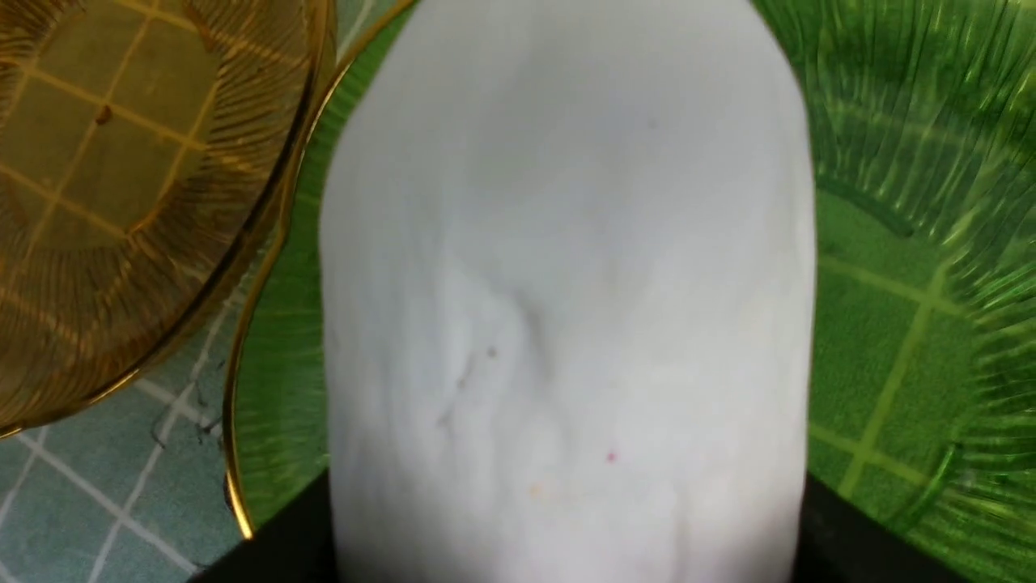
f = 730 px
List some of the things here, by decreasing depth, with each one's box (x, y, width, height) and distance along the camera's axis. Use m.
1. amber glass bowl: [0, 0, 336, 436], 0.273 m
2. green glass plate: [227, 0, 809, 581], 0.184 m

